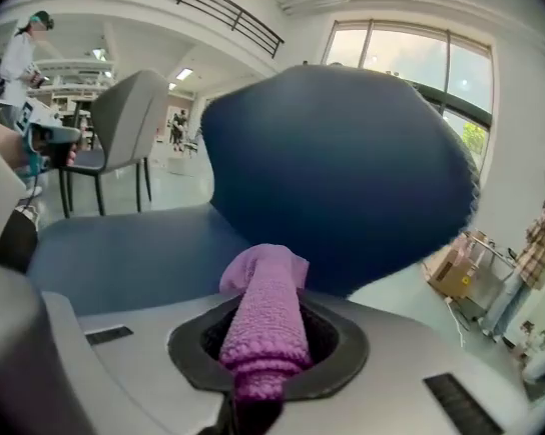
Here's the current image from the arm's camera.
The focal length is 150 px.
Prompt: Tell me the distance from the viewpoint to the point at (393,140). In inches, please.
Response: Roughly 5.0 inches.

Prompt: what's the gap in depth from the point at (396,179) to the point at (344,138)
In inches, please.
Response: Roughly 1.2 inches.

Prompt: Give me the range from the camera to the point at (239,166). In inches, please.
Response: Roughly 10.3 inches.

